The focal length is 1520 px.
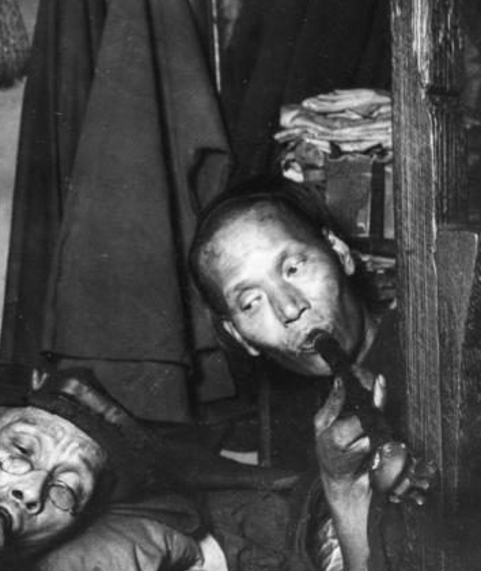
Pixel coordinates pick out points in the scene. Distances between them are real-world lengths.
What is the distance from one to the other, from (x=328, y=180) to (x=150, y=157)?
1.94ft

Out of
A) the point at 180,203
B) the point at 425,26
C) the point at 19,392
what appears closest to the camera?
the point at 425,26

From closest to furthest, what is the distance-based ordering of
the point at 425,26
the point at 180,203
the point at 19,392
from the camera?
the point at 425,26, the point at 19,392, the point at 180,203

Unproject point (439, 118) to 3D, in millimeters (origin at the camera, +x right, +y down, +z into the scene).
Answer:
(428, -359, 3323)

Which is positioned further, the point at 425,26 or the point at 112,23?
the point at 112,23

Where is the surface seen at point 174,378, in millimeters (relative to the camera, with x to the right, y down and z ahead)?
(-197, 278, 4526)

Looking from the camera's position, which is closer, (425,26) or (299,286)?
(425,26)

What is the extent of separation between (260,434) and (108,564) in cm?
92

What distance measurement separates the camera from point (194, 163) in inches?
186

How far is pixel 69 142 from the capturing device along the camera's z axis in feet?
15.9

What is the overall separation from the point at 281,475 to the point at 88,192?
3.45 ft

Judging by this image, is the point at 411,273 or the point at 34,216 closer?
the point at 411,273

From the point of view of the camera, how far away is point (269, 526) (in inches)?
165

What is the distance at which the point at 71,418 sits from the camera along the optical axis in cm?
386

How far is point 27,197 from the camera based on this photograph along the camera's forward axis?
4.84 meters

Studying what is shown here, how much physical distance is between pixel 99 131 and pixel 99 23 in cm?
51

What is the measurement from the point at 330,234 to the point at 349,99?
0.43 m

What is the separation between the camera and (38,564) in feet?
12.8

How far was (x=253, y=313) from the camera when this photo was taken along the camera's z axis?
400 centimetres

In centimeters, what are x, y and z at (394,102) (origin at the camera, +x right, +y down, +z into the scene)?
(33, -40, 335)

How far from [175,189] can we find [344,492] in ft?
4.74

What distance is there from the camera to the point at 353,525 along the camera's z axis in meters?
3.59

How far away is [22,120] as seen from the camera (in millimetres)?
4953
